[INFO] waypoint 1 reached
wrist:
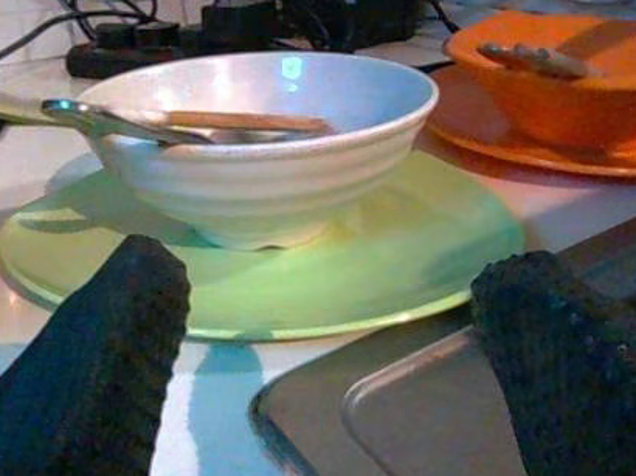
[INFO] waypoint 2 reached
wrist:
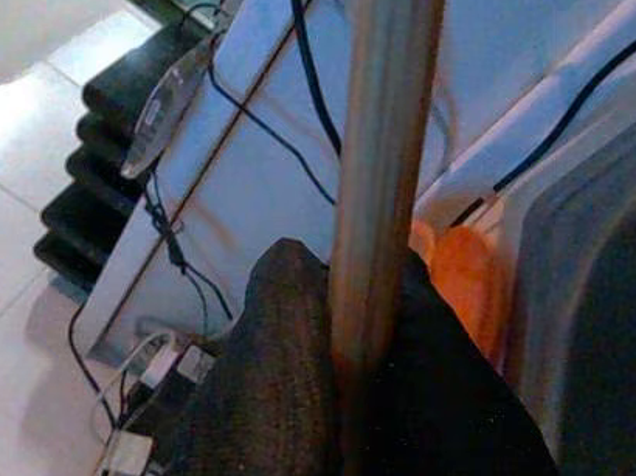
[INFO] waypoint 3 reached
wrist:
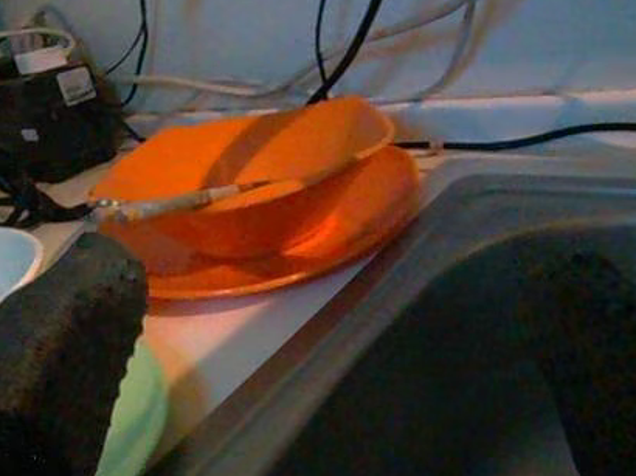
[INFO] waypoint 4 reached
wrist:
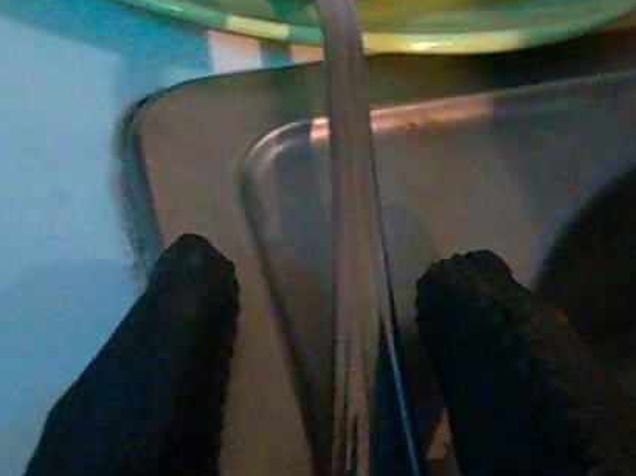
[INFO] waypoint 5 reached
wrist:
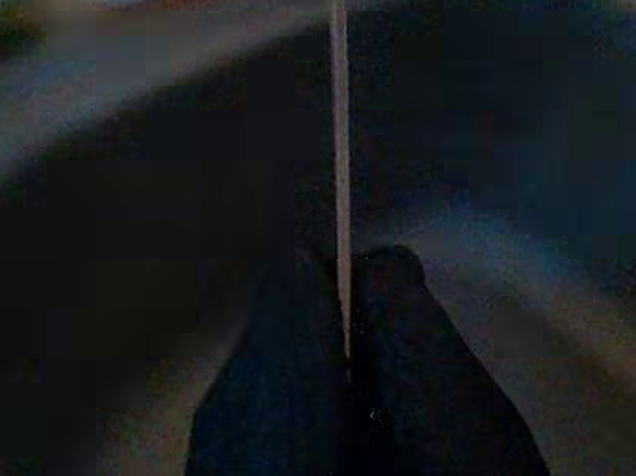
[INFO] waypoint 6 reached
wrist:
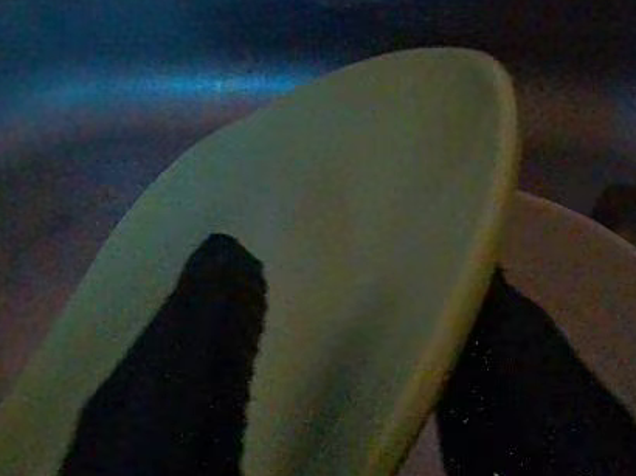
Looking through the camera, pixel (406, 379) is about 2.8 in away.
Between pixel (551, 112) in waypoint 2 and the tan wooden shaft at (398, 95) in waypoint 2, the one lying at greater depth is pixel (551, 112) in waypoint 2.
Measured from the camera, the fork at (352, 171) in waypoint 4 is 4.7 in away.
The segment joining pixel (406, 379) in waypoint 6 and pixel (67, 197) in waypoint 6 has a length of 10.0 in.
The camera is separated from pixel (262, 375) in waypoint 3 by 10.8 in.
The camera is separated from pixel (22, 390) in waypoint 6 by 8.3 in.
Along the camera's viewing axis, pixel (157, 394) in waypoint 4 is 2.6 in out.
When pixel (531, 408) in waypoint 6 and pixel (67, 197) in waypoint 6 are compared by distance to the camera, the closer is pixel (531, 408) in waypoint 6.
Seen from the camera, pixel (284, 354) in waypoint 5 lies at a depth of 2.7 in.
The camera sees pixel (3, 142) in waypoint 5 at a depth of 5.8 in.
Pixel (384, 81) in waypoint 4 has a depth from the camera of 5.5 in.
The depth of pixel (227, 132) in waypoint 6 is 8.4 in.
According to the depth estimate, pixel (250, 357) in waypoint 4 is 4.0 in from the camera.
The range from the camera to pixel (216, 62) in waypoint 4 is 5.6 in.
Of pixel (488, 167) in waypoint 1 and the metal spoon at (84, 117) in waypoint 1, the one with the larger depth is pixel (488, 167) in waypoint 1.
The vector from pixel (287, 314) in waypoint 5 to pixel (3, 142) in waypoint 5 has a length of 4.3 in.
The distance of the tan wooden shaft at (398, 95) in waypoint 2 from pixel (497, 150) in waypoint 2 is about 16.0 in.
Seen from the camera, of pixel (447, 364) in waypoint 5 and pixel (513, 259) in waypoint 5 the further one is pixel (513, 259) in waypoint 5.
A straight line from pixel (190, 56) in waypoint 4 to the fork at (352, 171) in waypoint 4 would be 2.1 in long.
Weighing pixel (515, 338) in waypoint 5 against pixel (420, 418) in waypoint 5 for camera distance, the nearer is pixel (420, 418) in waypoint 5.
